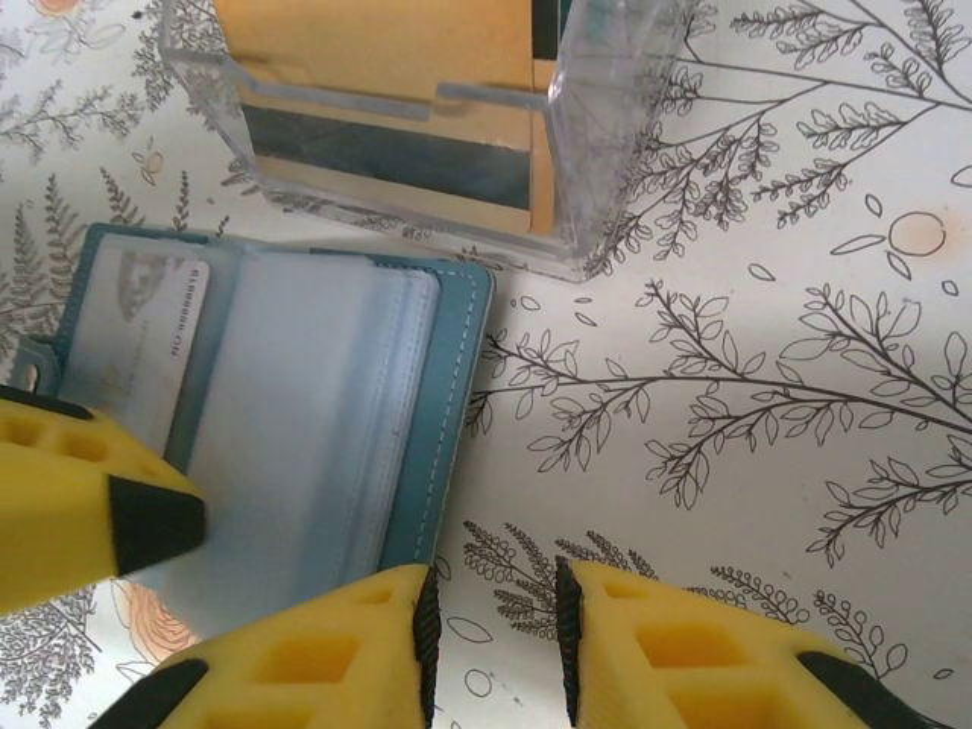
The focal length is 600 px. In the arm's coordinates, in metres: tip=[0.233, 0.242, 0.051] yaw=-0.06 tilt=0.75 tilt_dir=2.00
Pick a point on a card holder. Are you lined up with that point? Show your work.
Card holder: at (304, 410)
Going straight down, the gripper lands at: (567, 561)
Error right in the image ≈ -0.060 m
Error up in the image ≈ 0.035 m
Image right, in the arm's axes = (cos(yaw), sin(yaw)) = (cos(-0.06), sin(-0.06)) = (0.998, -0.060)
Image up, in the arm's axes = (-sin(yaw), cos(yaw)) = (0.060, 0.998)
Move = error right × image right + error up × image up = -0.060 × (0.998, -0.060) + 0.035 × (0.060, 0.998) = (-0.058, 0.039) m
New position = tip + move = (0.233, 0.242) + (-0.058, 0.039) = (0.175, 0.281) m
Length of the move = √((-0.058)² + 0.039²) = 0.070 m
Lined up (within 0.02 m)? 0.070 ≥ 0.02, so no
